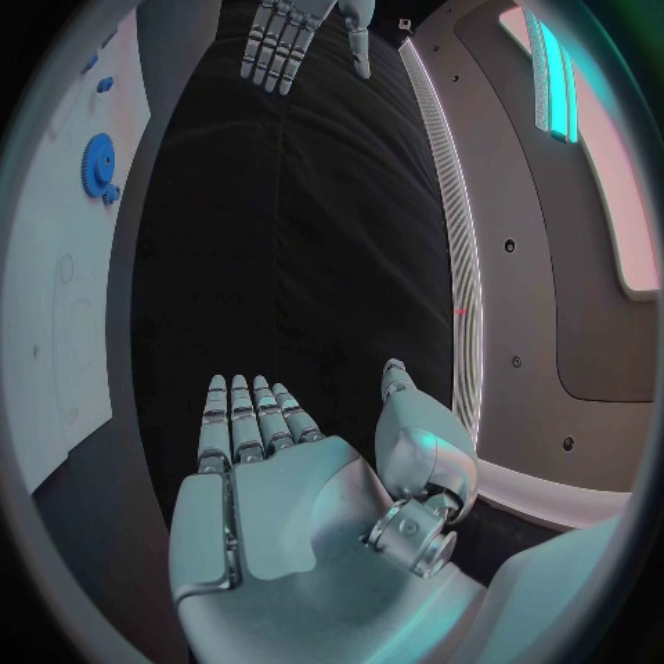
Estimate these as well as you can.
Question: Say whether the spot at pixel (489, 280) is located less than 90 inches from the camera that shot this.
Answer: yes

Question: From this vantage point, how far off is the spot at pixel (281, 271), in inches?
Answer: 24.3 inches

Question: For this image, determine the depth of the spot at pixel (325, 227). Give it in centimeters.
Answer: 70.3 centimeters

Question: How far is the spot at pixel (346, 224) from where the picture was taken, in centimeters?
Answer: 75.3 centimeters

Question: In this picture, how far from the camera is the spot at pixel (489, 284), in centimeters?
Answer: 103.0 centimeters

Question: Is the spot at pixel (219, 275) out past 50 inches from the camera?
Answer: no

